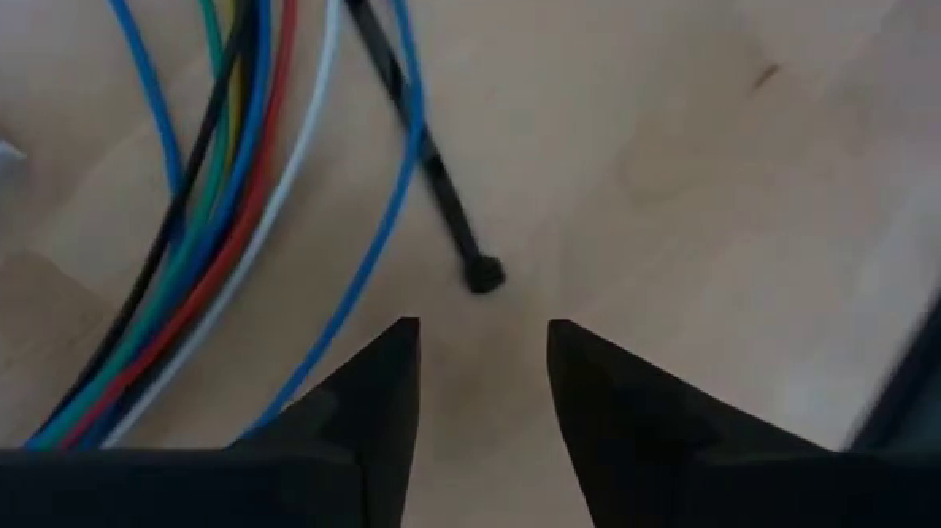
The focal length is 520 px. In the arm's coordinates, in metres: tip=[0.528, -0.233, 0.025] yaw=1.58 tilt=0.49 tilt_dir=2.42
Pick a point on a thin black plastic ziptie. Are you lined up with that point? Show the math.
Thin black plastic ziptie: at (484, 268)
Going straight down, the gripper lands at: (465, 329)
Gap right in the image ~ 0.004 m
Gap up in the image ~ 0.014 m
Image right, in the arm's axes = (cos(yaw), sin(yaw)) = (cos(1.58), sin(1.58)) = (-0.009, 1.000)
Image up, in the arm's axes = (-sin(yaw), cos(yaw)) = (-1.000, -0.009)
Move = gap right * image right + gap up * image up = 0.004 * (-0.009, 1.000) + 0.014 * (-1.000, -0.009) = (-0.014, 0.004) m
New position = tip + move = (0.528, -0.233) + (-0.014, 0.004) = (0.514, -0.229) m
Length of the move = sqrt((-0.014)**2 + 0.004**2) = 0.015 m
Lined up (within 0.02 m)? 0.015 < 0.02, so yes
